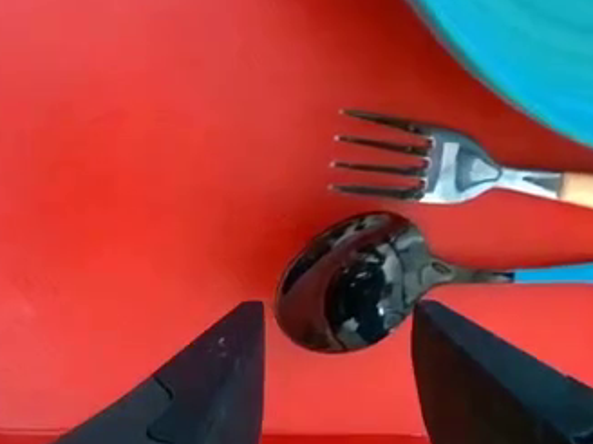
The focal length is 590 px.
Q: Turning the picture 90 degrees clockwise into portrait, which half would hold the fork located at column 545, row 192, the bottom or top?
A: bottom
Q: Judged from the camera's view, is the sentence 'the fork located at column 545, row 192 is not on the gripper's left' false or true?
A: true
